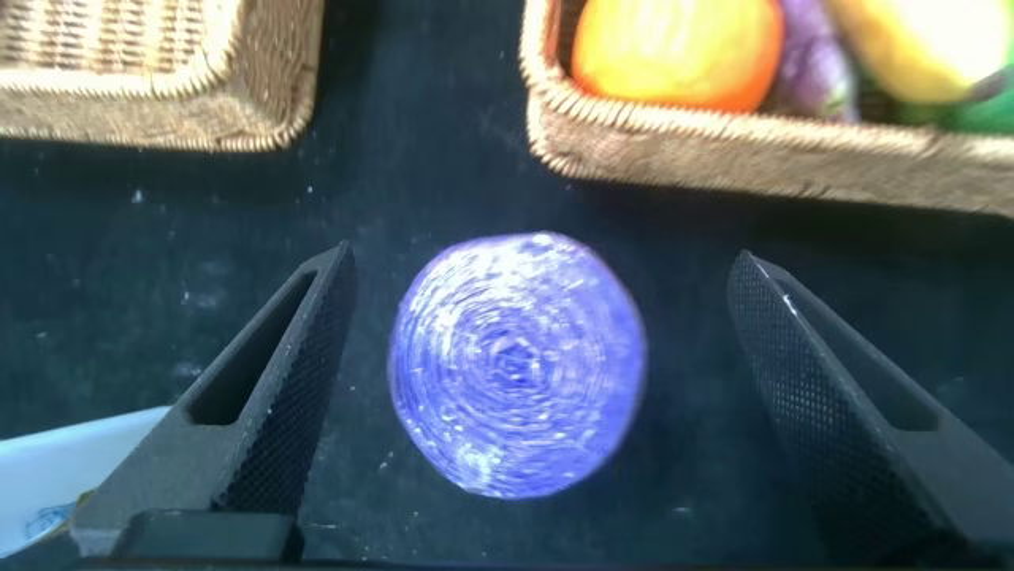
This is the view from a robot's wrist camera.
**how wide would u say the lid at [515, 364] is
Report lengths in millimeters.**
Approx. 63 mm.

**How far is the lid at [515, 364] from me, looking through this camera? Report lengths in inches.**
Approx. 4.7 in.

